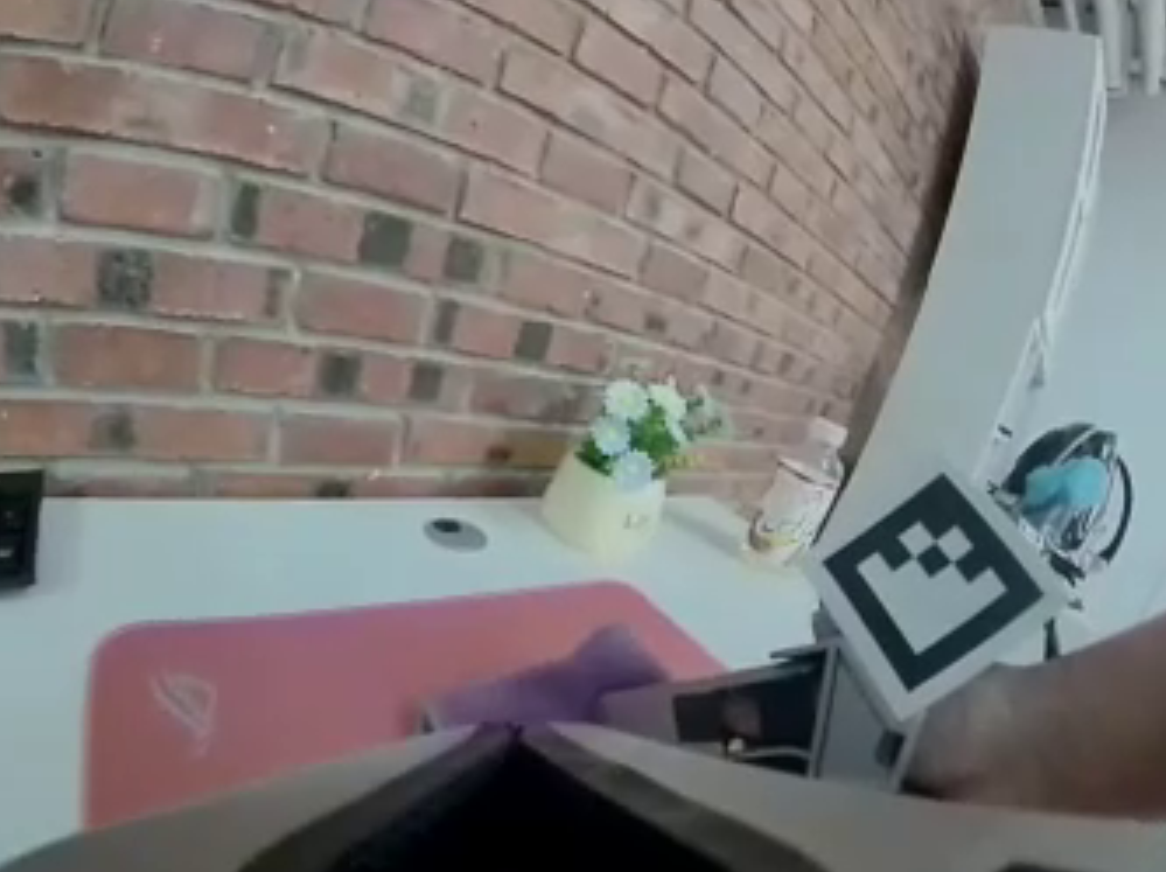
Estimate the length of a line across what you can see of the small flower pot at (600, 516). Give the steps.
True size ≈ 10.8 cm
Opposite edges: (549, 494), (652, 527)
Apparent size = √((652 - 549)² + (527 - 494)²) = 108 px
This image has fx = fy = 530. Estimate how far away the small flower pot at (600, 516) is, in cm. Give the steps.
Distance from the camera = focal length · true size / apparent size = 530 · 10.8 / 108 = 53.0 cm
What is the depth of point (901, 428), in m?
1.011
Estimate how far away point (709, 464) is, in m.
0.838
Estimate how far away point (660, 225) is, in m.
0.561
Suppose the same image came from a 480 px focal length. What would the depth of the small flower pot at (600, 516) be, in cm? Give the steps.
Distance from the camera = focal length · true size / apparent size = 480 · 10.8 / 108 = 48.0 cm
